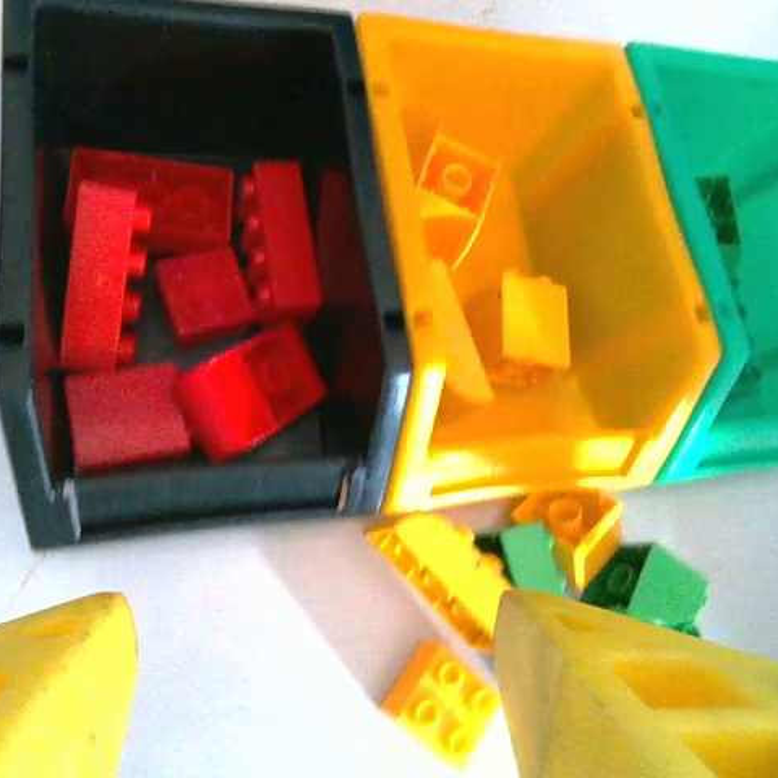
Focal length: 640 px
**Question:** If a tool sweeps the yellow lego at (438, 701) rightward in the camera image, does the yellow lego at (438, 701) get closer to the red lego at (243, 396)?
**Answer:** no

**Question:** If a person described the yellow lego at (438, 701) as being to the left of the red lego at (243, 396) here, did they get it right?
**Answer:** no

**Question:** Scanning this photo from bottom to top, which do you reach first, the red lego at (243, 396) or the yellow lego at (438, 701)?
**Answer:** the yellow lego

